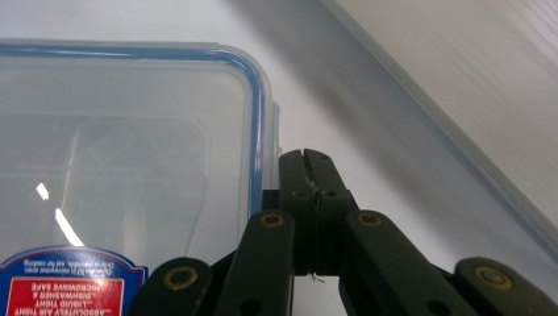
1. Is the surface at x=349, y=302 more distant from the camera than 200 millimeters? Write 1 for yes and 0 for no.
0
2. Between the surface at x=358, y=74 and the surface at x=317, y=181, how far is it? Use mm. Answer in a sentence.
The direct distance between the surface at x=317, y=181 and the surface at x=358, y=74 works out to 110 millimeters.
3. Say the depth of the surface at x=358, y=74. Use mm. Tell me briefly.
The surface at x=358, y=74 is at a depth of 175 millimeters.
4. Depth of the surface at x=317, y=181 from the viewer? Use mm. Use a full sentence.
The camera's distance to the surface at x=317, y=181 comes out to 89 millimeters.
